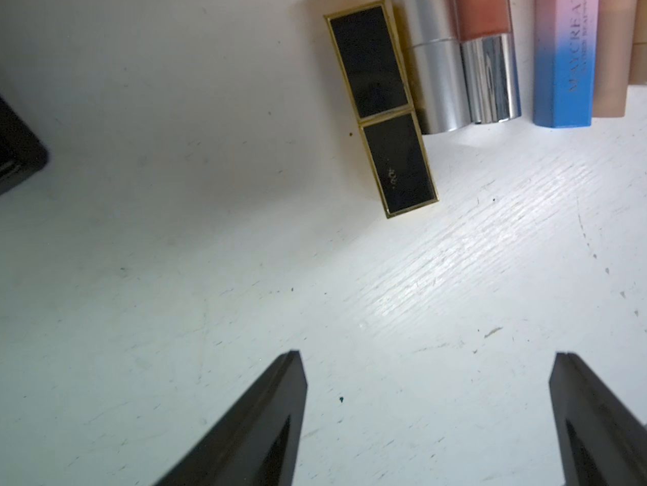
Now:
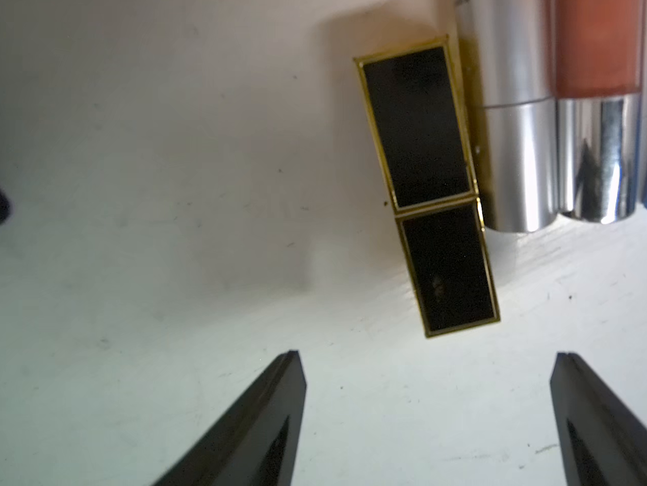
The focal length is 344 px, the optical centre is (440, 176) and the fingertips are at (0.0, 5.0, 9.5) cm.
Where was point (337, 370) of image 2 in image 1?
[321, 277]
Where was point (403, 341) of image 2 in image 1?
[371, 245]
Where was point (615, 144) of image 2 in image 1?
[499, 66]
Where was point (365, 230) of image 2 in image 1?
[336, 156]
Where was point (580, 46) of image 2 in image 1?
[470, 5]
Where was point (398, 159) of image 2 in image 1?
[358, 83]
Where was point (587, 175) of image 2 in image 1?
[485, 91]
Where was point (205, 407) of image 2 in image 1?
[210, 324]
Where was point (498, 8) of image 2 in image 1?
out of view
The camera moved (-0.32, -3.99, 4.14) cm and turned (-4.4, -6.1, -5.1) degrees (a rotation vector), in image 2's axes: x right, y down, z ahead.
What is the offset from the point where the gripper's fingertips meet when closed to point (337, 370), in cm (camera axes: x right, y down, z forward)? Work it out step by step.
In image 1: (321, 277)
Lens distortion: small
Corrected for the turn = (321, 277) rotated by (4.4, 6.1, 5.1) degrees = (356, 237)
Disparity in y = 237 - 370 = -133 px
Pixels from centre = 237 - 176 = 61 px
Depth = (focal length * move down - pixels from centre * move ahead) / disparity = (344 * (-3.99) - 61 * 4.14) / (-133) = (-1372.56 - 252.54) / (-133) = -1625.1 / (-133) = 12.2 cm
Right of the camera: about -3.6 cm
Down from the camera: about 6.4 cm
From the fingertips = (right, down, depth) - fingertips = (-3.6, 6.4, 12.2) - (0.0, 5.0, 9.5) = (-3.6, 1.4, 2.7) cm
Between the fingers? no
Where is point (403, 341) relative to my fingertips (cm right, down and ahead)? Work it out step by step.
In image 1: (371, 245)
Lens distortion: small
Corrected for the turn = (371, 245) rotated by (4.4, 6.1, 5.1) degrees = (404, 212)
Disparity in y = 212 - 341 = -129 px
Pixels from centre = 212 - 176 = 36 px
Depth = (focal length * move down - pixels from centre * move ahead) / disparity = (344 * (-3.99) - 36 * 4.14) / (-129) = (-1372.56 - 149.04) / (-129) = -1521.6 / (-129) = 11.8 cm
Right of the camera: about -1.3 cm
Down from the camera: about 5.3 cm
From the fingertips = (right, down, depth) - fingertips = (-1.3, 5.3, 11.8) - (0.0, 5.0, 9.5) = (-1.3, 0.3, 2.3) cm
Between the fingers? no
